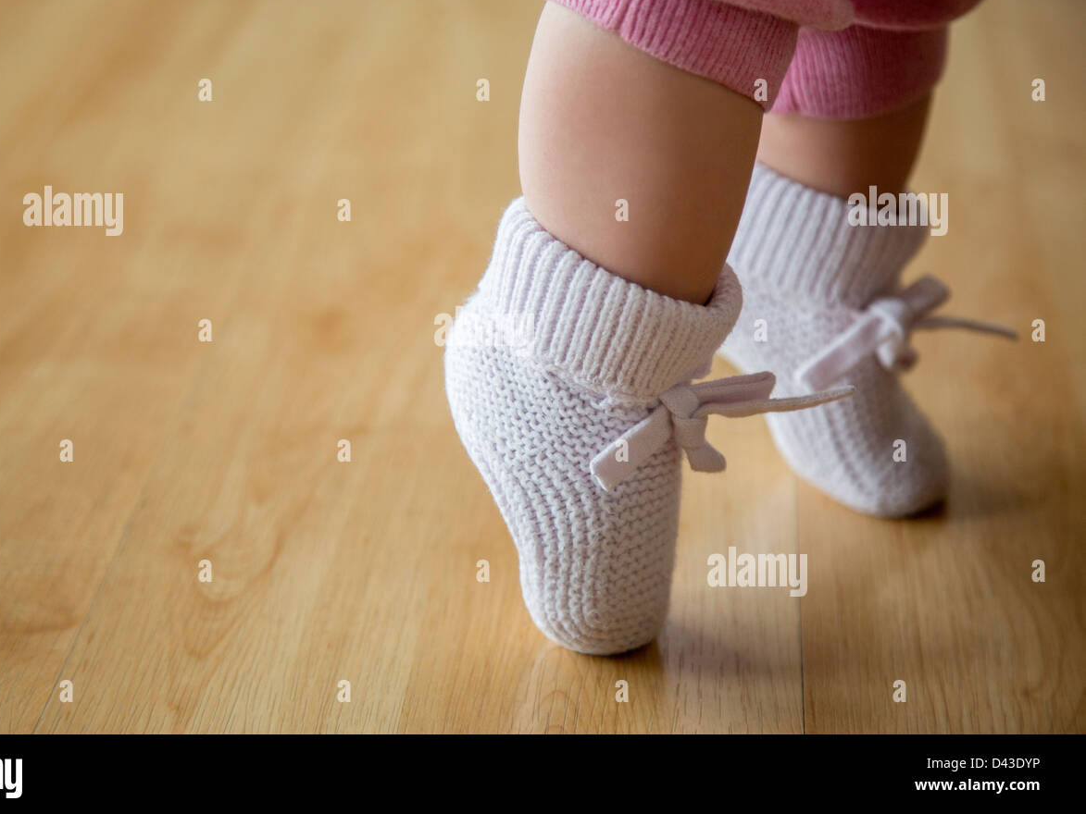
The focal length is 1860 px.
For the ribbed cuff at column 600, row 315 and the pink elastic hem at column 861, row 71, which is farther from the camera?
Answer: the pink elastic hem
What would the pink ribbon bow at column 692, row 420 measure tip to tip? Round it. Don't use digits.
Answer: eight centimetres
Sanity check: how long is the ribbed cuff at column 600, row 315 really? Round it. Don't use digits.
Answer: seven centimetres
